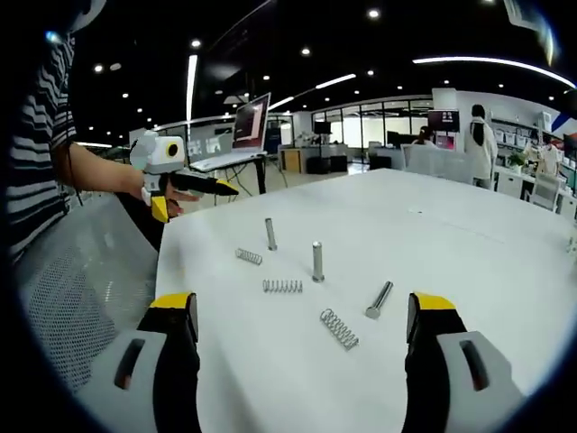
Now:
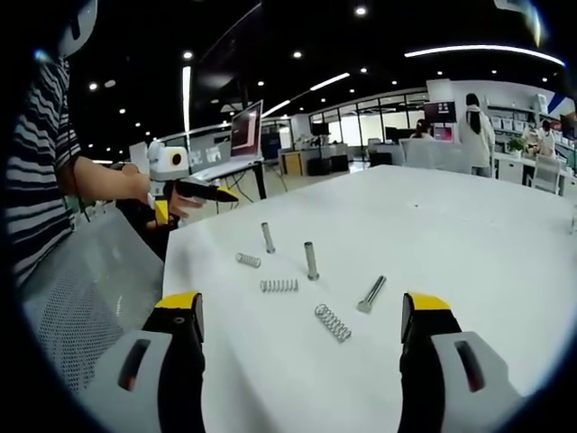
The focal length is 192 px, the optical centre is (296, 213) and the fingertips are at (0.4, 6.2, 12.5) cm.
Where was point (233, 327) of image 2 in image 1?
[231, 327]
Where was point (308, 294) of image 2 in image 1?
[313, 296]
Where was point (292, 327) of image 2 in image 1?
[296, 331]
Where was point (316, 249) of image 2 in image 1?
[323, 251]
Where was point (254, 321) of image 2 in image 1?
[255, 323]
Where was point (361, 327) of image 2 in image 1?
[368, 333]
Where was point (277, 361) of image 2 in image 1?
[279, 367]
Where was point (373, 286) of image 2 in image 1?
[380, 291]
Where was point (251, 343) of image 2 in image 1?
[251, 346]
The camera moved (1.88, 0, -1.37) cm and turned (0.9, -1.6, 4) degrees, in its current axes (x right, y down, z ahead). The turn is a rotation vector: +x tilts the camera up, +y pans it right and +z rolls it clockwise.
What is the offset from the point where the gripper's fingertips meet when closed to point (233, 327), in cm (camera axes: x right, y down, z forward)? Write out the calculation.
Same point in image 1: (231, 327)
Lens distortion: too large to triangulate
Depth ~ 19.2 cm
Right of the camera ~ -7.6 cm
Down from the camera ~ 13.6 cm
From the fingertips = (right, down, depth) - fingertips = (-7.6, 13.6, 19.2) - (0.4, 6.2, 12.5) = (-8.0, 7.4, 6.7) cm
Between the fingers? no
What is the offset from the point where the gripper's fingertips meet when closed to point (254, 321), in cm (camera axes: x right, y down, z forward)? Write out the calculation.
Same point in image 1: (255, 323)
Lens distortion: too large to triangulate
Depth ~ 19.9 cm
Right of the camera ~ -4.9 cm
Down from the camera ~ 12.9 cm
From the fingertips = (right, down, depth) - fingertips = (-4.9, 12.9, 19.9) - (0.4, 6.2, 12.5) = (-5.3, 6.7, 7.4) cm
Between the fingers? no
